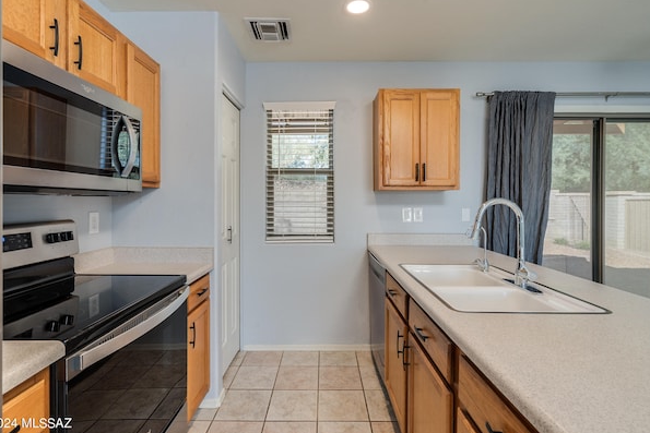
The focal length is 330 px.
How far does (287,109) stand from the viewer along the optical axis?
2.84 metres

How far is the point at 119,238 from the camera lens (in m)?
2.14

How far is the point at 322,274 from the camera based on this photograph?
2886 mm

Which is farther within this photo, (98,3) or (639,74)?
(639,74)

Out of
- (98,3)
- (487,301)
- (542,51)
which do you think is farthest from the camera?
(542,51)

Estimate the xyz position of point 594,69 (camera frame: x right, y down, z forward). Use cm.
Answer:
(234, -128, 281)

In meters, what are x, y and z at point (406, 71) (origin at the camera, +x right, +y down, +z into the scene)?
(0.72, -1.27, 2.83)

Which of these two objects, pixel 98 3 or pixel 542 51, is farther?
pixel 542 51

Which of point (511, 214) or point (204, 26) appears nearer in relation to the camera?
point (204, 26)

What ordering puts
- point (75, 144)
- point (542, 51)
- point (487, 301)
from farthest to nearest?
point (542, 51), point (487, 301), point (75, 144)

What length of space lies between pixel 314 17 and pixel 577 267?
302 cm

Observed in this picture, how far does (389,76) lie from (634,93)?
82.3 inches

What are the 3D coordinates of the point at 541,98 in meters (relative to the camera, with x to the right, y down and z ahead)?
(1.81, -0.99, 2.72)

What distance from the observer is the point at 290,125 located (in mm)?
2869

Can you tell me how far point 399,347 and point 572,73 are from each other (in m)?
2.82

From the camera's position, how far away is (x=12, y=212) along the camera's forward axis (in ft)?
4.86

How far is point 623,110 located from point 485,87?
1.20m

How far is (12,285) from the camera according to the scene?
4.25 feet

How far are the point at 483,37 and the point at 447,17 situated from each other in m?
0.45

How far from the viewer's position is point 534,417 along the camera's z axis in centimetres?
61

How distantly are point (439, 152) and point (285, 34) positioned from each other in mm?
1448

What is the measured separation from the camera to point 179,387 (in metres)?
1.58

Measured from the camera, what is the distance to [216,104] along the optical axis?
2.12m
